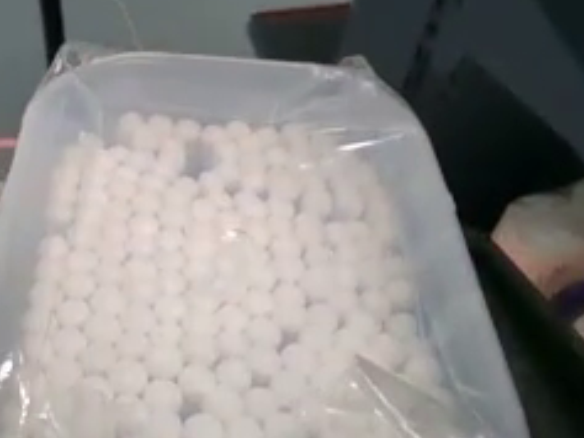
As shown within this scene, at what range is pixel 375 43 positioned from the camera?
2.486ft

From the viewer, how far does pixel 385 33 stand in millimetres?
740

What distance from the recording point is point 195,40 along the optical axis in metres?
1.896

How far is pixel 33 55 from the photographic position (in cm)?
179.4

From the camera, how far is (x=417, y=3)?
27.13 inches
